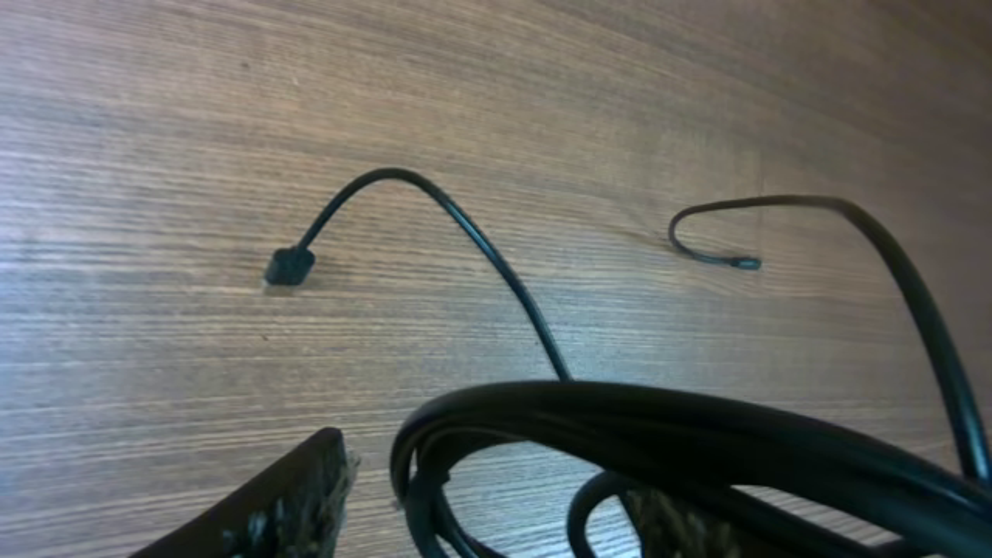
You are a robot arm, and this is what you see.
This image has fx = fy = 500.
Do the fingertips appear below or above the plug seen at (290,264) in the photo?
Below
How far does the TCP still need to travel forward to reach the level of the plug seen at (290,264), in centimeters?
11.2
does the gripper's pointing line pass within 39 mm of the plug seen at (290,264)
No
